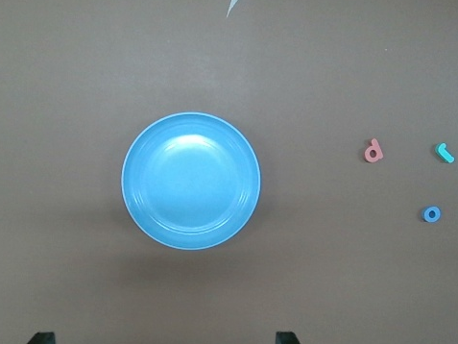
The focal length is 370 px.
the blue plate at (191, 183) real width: 0.199 meters
